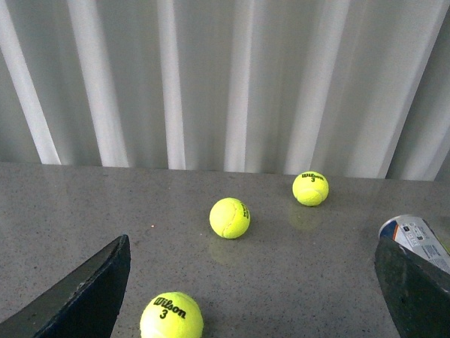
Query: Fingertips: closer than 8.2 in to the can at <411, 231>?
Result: No
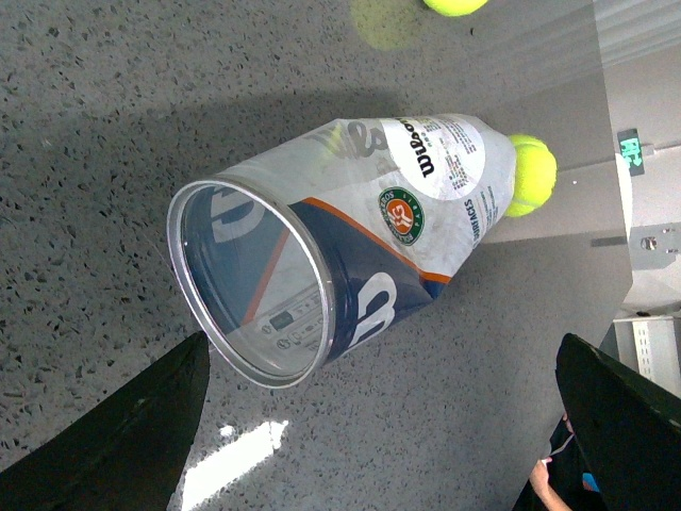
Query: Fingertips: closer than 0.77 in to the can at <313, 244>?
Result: No
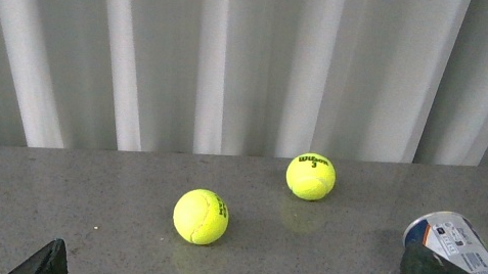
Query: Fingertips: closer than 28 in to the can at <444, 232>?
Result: Yes
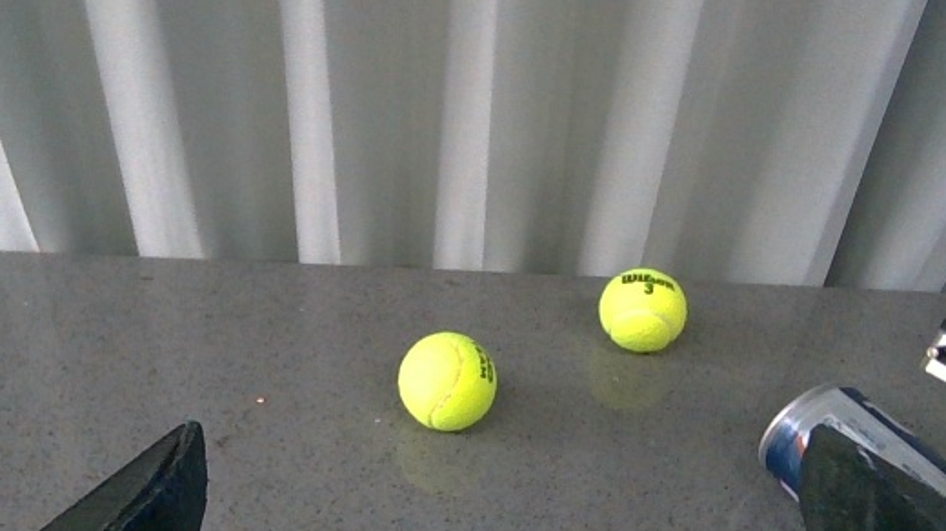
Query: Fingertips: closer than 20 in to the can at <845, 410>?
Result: Yes
